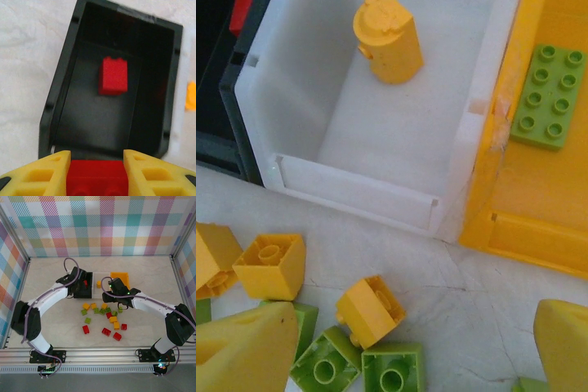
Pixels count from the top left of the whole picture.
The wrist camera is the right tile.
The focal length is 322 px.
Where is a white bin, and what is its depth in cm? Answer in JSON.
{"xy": [361, 184], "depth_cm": 17.1}
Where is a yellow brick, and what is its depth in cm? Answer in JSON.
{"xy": [389, 41], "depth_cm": 18.2}
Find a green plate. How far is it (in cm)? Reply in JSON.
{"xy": [548, 95], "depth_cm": 19.2}
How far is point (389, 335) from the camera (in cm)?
19.8
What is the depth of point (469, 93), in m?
0.13
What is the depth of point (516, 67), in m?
0.13
